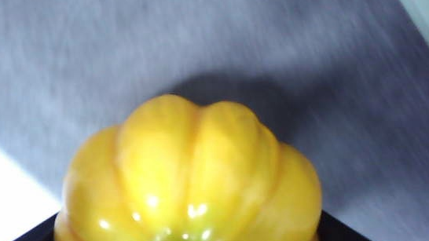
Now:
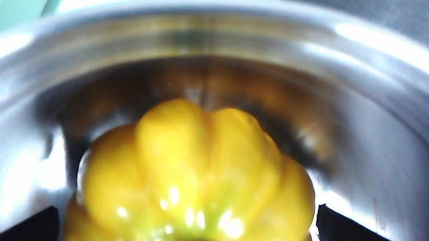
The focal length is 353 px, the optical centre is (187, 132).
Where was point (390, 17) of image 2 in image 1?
out of view
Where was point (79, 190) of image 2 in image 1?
moved
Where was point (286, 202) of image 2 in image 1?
moved
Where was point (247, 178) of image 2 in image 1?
moved
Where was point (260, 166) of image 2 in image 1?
moved
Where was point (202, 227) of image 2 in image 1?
moved
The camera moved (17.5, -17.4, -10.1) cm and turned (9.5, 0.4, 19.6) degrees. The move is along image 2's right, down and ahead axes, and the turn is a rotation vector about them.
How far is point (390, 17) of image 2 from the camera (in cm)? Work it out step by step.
Match in image 1: out of view, so can't triangulate
Estimated depth ≈ 18.4 cm
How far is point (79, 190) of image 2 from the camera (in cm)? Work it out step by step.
Match in image 1: it moved, so can't triangulate
Estimated depth ≈ 10.8 cm
